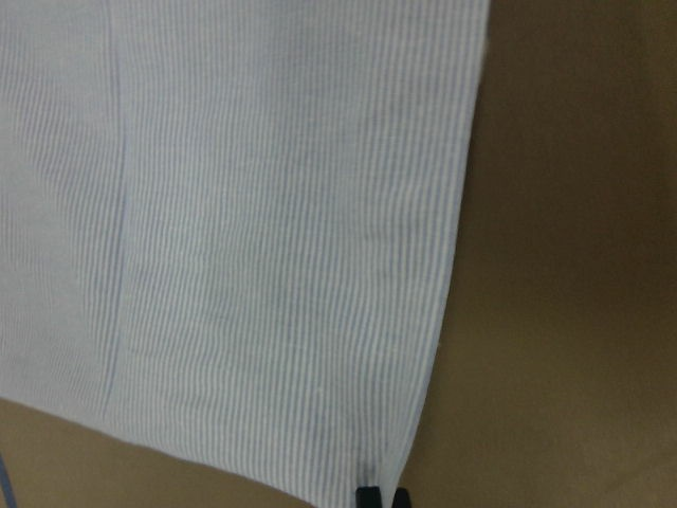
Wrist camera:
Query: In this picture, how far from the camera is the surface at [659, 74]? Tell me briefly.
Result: From the viewpoint of this photo, the surface at [659, 74] is 0.147 m away.
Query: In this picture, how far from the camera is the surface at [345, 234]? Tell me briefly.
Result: From the viewpoint of this photo, the surface at [345, 234] is 0.191 m away.
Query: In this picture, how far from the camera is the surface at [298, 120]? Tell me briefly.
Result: From the viewpoint of this photo, the surface at [298, 120] is 0.192 m away.
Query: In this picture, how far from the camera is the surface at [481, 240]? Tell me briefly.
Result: From the viewpoint of this photo, the surface at [481, 240] is 0.174 m away.
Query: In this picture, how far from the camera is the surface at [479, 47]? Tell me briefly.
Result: From the viewpoint of this photo, the surface at [479, 47] is 0.167 m away.
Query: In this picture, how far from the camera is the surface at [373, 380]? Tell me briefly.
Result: From the viewpoint of this photo, the surface at [373, 380] is 0.188 m away.
